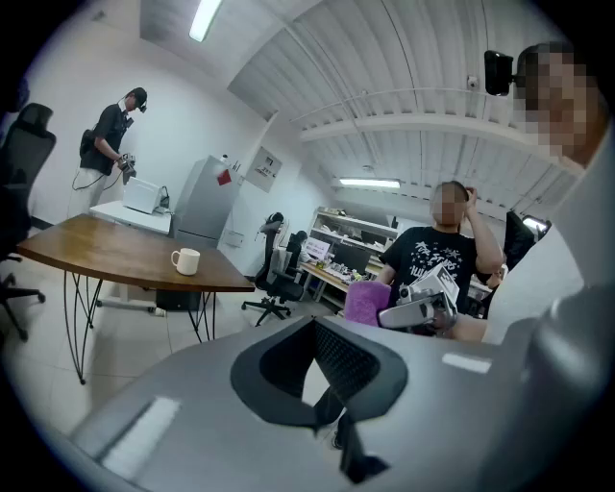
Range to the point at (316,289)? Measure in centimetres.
~304.3 cm.
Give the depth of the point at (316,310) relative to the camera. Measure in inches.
~98.4 in.
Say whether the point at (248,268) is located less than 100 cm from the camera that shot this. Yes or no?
No.
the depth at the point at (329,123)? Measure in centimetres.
~202.7 cm.
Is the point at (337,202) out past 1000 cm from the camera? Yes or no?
No.
